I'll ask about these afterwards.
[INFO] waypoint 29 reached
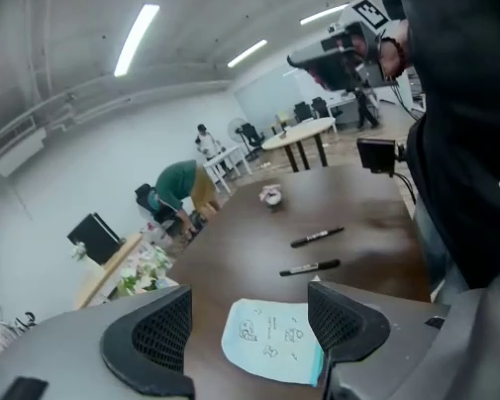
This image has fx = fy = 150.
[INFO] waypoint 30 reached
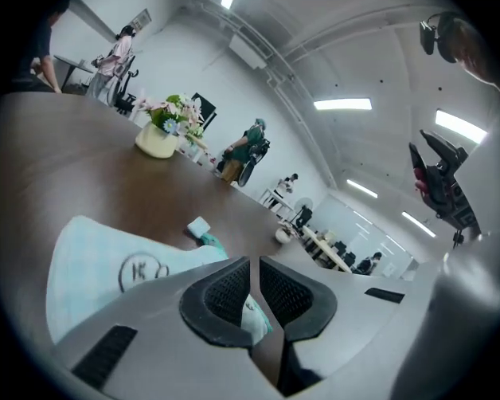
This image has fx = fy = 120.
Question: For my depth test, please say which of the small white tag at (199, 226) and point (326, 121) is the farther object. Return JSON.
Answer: {"estimate": "point (326, 121)"}

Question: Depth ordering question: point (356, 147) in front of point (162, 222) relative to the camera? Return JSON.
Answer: {"estimate": false}

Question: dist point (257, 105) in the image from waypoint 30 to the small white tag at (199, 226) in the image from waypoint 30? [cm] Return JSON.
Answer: {"estimate_cm": 364}

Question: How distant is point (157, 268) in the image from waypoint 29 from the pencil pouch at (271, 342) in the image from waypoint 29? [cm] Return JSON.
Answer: {"estimate_cm": 36}

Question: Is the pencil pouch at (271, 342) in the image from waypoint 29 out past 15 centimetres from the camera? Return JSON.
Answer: {"estimate": true}

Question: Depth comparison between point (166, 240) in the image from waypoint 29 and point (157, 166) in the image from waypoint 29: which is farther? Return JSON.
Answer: {"estimate": "point (157, 166) in the image from waypoint 29"}

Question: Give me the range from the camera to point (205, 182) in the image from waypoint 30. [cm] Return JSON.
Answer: {"estimate_cm": 41}

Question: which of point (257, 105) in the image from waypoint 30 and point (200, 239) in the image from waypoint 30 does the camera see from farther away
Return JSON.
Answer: {"estimate": "point (257, 105) in the image from waypoint 30"}

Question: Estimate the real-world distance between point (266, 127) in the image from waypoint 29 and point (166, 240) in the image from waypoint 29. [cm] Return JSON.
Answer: {"estimate_cm": 509}

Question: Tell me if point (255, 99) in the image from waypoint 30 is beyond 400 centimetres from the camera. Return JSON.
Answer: {"estimate": false}

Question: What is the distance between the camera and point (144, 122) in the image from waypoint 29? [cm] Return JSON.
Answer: {"estimate_cm": 286}

